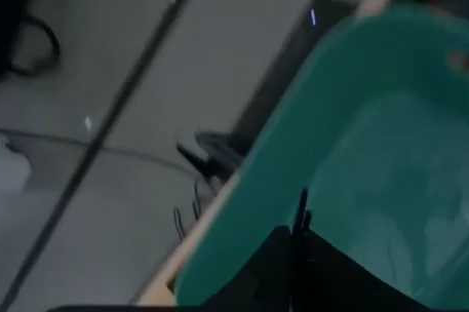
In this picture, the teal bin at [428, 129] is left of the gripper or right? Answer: Right
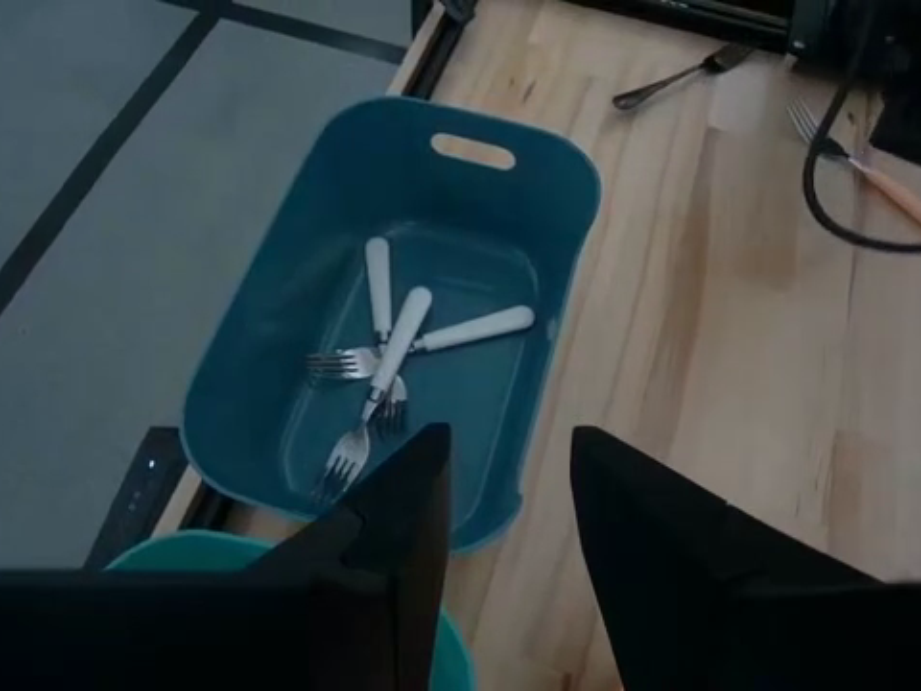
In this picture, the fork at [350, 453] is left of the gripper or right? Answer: Left
